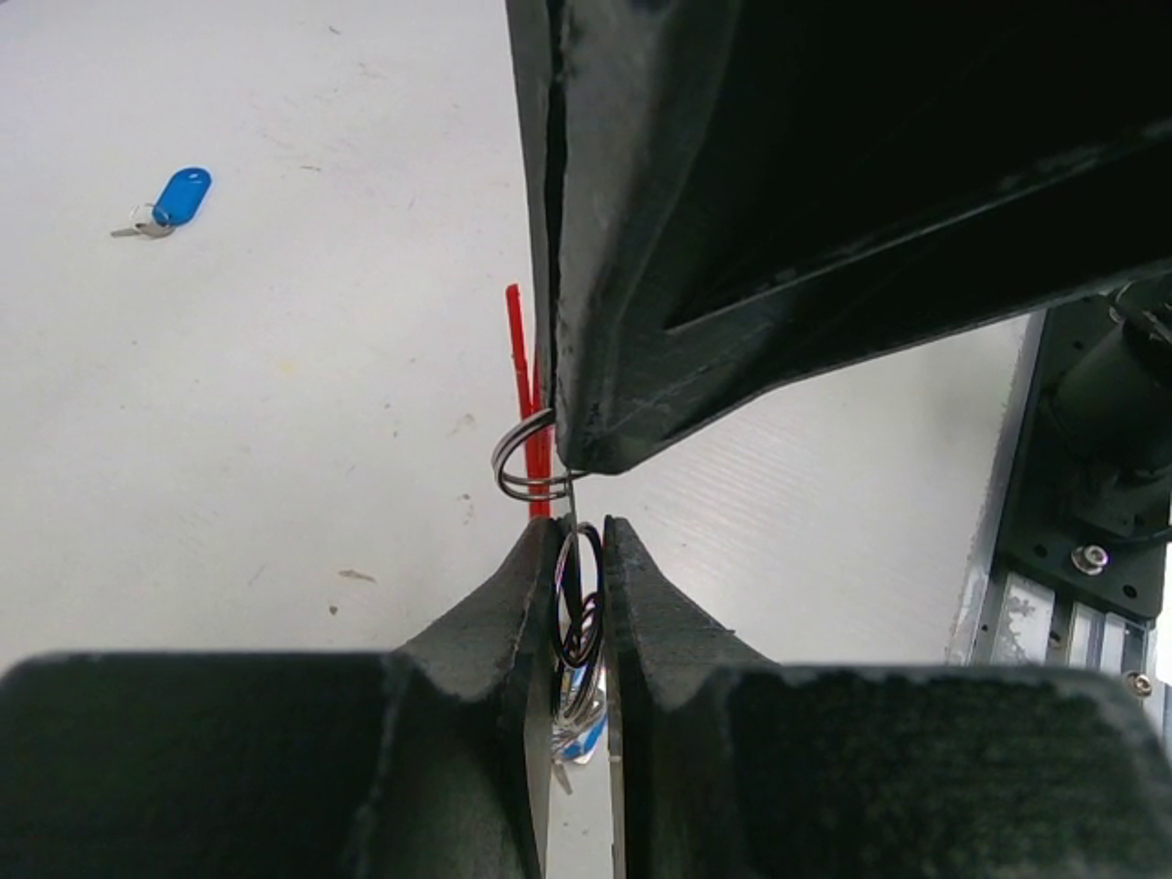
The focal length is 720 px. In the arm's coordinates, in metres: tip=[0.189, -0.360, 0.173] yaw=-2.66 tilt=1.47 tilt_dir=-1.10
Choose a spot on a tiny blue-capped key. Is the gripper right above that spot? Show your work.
Tiny blue-capped key: at (189, 184)
Going straight down, the gripper lands at: (556, 716)
Gap right in the image ~ -0.220 m
Gap up in the image ~ 0.283 m
Image right, in the arm's axes = (cos(yaw), sin(yaw)) = (cos(-2.66), sin(-2.66)) = (-0.886, -0.463)
Image up, in the arm's axes = (-sin(yaw), cos(yaw)) = (0.463, -0.886)
Move = gap right * image right + gap up * image up = -0.220 * (-0.886, -0.463) + 0.283 * (0.463, -0.886) = (0.326, -0.149) m
Goal = tip + move = (0.189, -0.360) + (0.326, -0.149) = (0.515, -0.509) m
Distance to move = sqrt(0.326**2 + (-0.149)**2) = 0.358 m
Lined up (within 0.02 m)? 0.358 >= 0.02, so no
